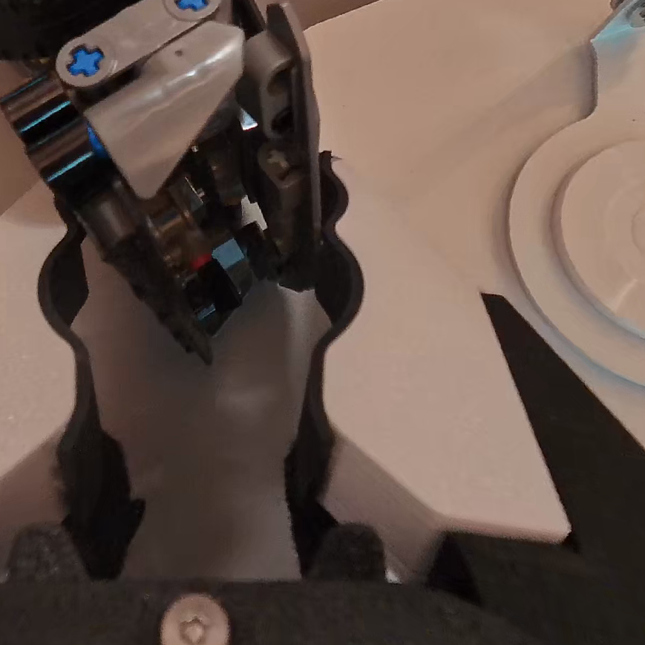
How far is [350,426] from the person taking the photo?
0.08 meters

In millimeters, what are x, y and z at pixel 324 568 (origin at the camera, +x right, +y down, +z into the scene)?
(-1, 23, 64)

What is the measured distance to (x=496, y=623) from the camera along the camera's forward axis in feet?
0.20

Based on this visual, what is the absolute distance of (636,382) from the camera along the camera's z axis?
0.611 feet

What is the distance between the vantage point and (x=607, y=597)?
0.07m

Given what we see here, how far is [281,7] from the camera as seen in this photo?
8.6cm

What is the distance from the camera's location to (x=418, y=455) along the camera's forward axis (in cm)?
7.5

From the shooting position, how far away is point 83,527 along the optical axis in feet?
0.55

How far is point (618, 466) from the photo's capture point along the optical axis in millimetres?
79

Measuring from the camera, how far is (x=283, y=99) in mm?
94
